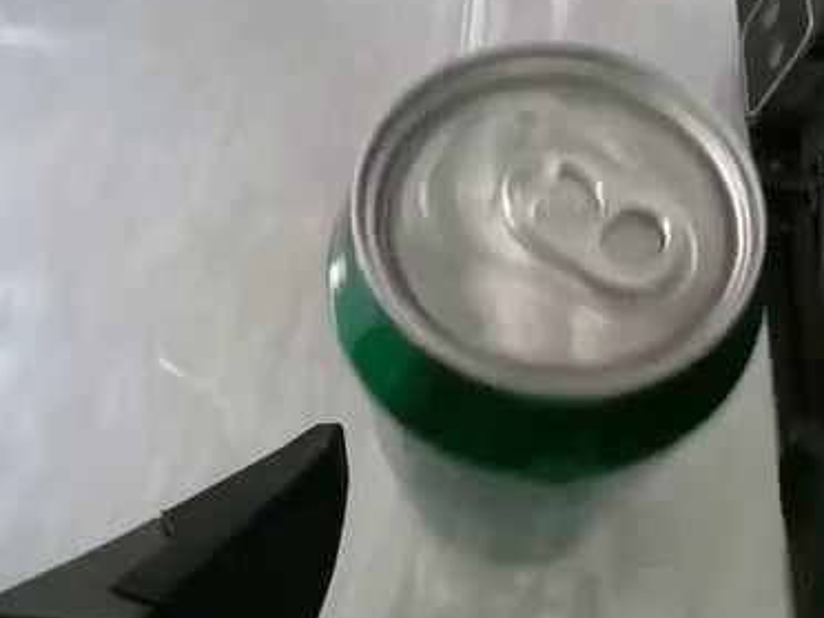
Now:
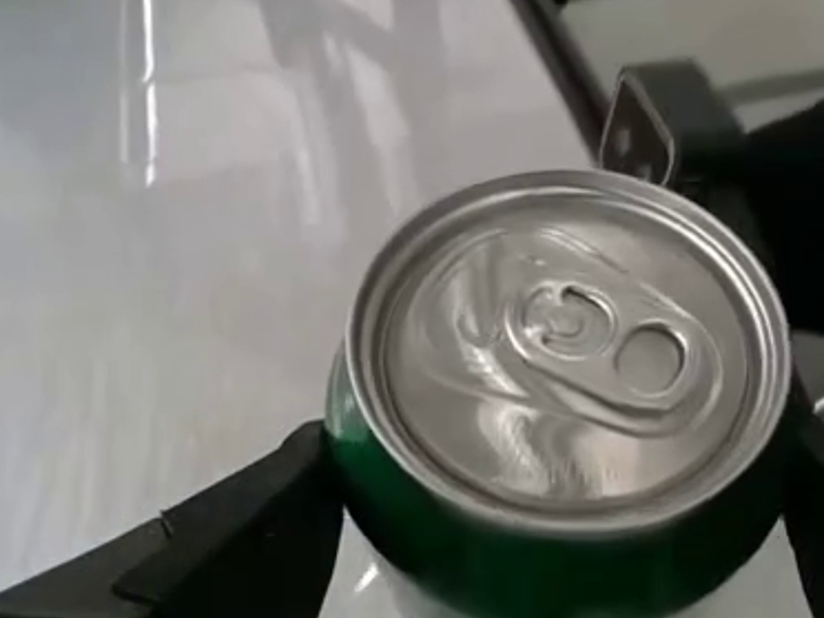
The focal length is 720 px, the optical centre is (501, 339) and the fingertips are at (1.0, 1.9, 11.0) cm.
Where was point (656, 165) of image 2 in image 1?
[790, 43]
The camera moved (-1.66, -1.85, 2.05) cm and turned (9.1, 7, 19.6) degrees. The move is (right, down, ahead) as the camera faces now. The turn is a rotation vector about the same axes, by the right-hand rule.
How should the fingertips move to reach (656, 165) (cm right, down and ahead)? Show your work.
In image 1: (790, 43)
Lens distortion: small
With the camera's turn undone = (790, 43) rotated by (-9.1, -7, -19.6) degrees = (595, 117)
Disparity in x = 595 - 656 = -61 px
Pixels from centre = 595 - 501 = 94 px
Depth = (focal length * move right - pixels from centre * move ahead) / disparity = (720 * (-1.66) - 94 * 2.05) / (-61) = (-1195.2 - 192.7) / (-61) = -1387.9 / (-61) = 22.8 cm
Right of the camera = (x - centre x) * depth / focal length = (656 - 501) * 22.8 / 720 = 4.9 cm
Down from the camera = (y - centre y) * depth / focal length = (165 - 339) * 22.8 / 720 = -5.5 cm
From the fingertips = (right, down, depth) - fingertips = (4.9, -5.5, 22.8) - (1.0, 1.9, 11.0) = (3.9, -7.4, 11.8) cm
Between the fingers? no
